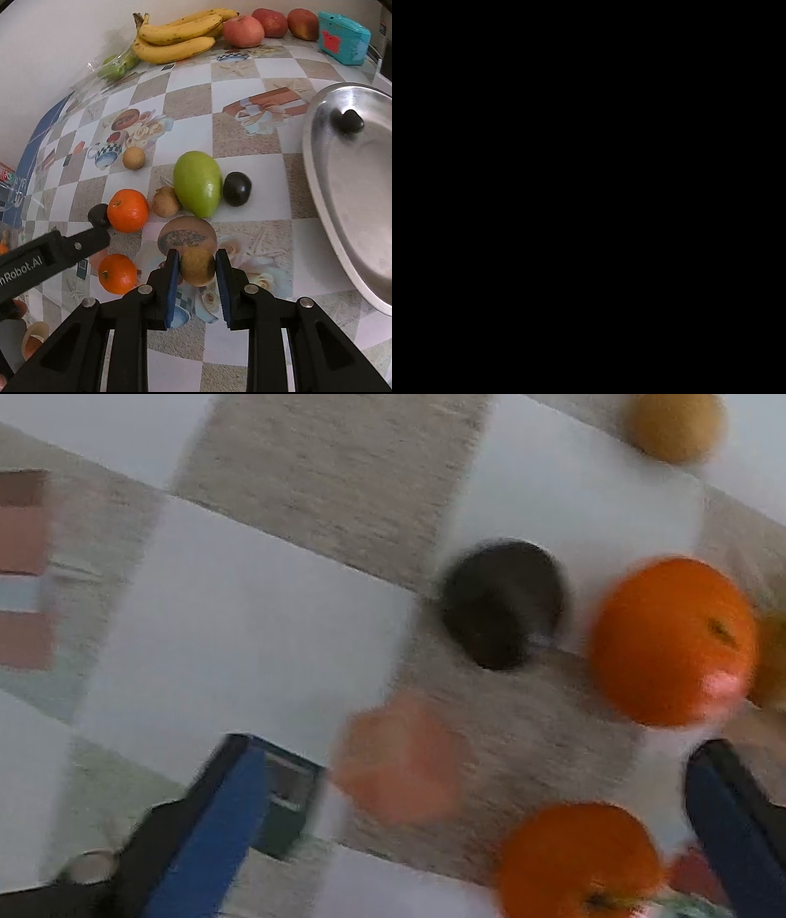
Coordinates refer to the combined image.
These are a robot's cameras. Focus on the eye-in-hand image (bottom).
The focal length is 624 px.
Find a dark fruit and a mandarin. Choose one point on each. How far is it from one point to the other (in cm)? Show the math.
Dark fruit: pixel (502, 603), depth ≈ 13.0 cm
Mandarin: pixel (580, 881), depth ≈ 11.5 cm
Gap in the image plane ≈ 5.9 cm
Depth gap = 13.0 - 11.5 = 1.5 cm
Distance = sqrt(gap in the image plane^2 + depth gap^2) = sqrt(5.9^2 + 1.5^2) = 6.1 cm
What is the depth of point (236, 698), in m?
0.13
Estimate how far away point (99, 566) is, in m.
0.13
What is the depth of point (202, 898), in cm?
7.3
